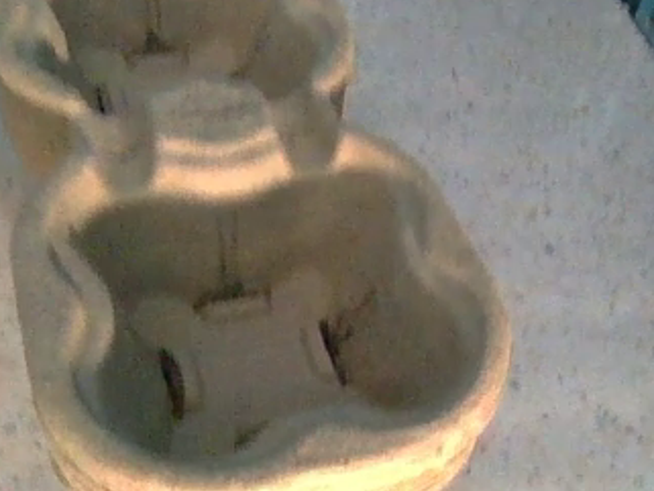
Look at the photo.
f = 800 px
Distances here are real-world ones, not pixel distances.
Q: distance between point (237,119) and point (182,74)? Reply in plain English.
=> approx 8 cm
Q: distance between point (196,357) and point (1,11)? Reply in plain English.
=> approx 11 cm
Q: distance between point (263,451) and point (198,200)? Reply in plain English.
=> approx 8 cm
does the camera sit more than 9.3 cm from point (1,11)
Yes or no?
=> Yes.
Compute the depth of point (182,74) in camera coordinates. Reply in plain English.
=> Point (182,74) sits about 29 cm away.
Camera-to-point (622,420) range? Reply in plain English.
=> 26 cm from the camera.
